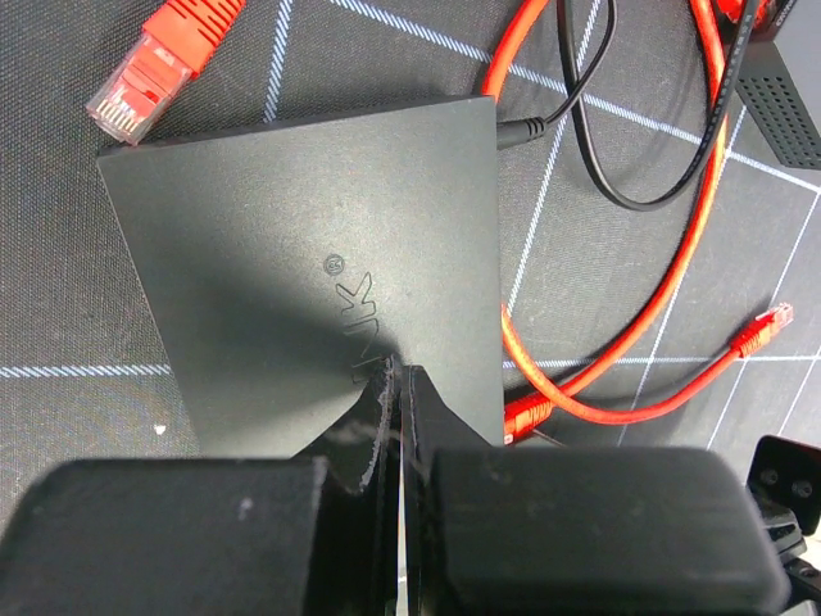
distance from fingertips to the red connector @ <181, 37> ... 99 millimetres
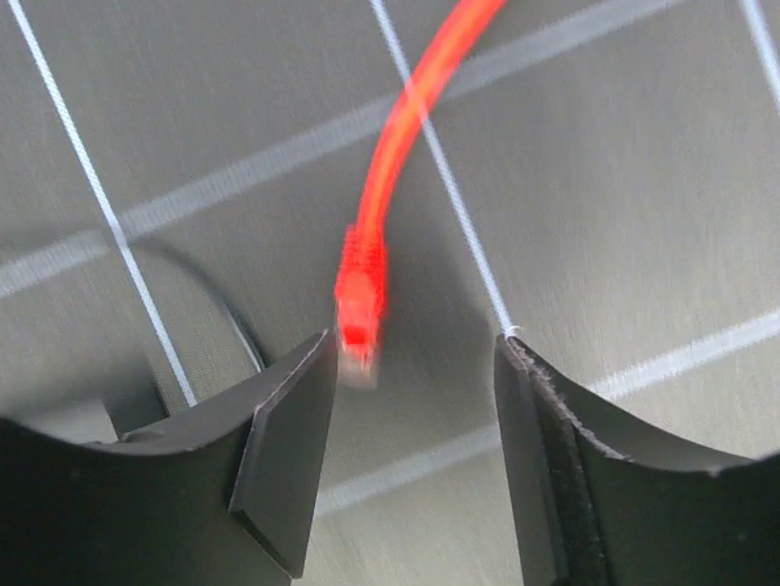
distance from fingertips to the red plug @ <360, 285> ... 24 millimetres
